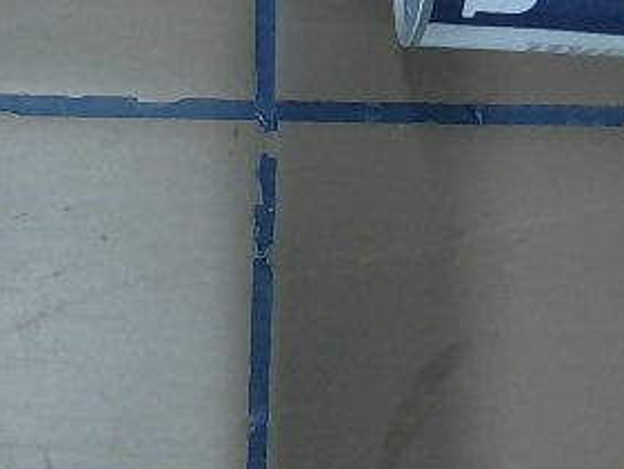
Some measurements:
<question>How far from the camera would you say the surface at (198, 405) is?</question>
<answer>Seen from the camera, the surface at (198, 405) lies at a depth of 52.8 cm.</answer>
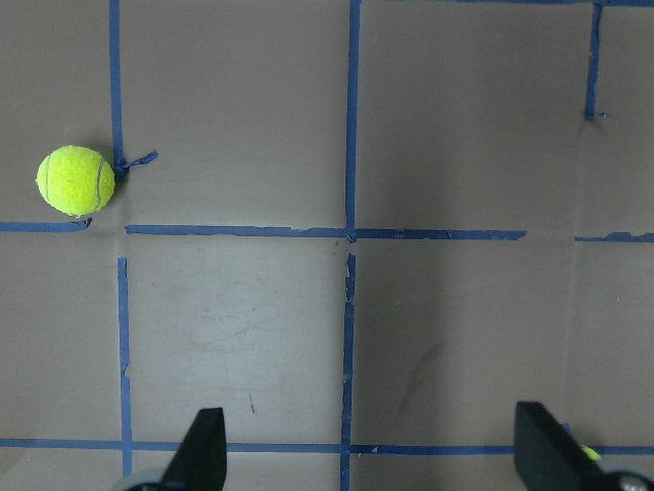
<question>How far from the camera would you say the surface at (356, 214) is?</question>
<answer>Seen from the camera, the surface at (356, 214) lies at a depth of 49.4 cm.</answer>
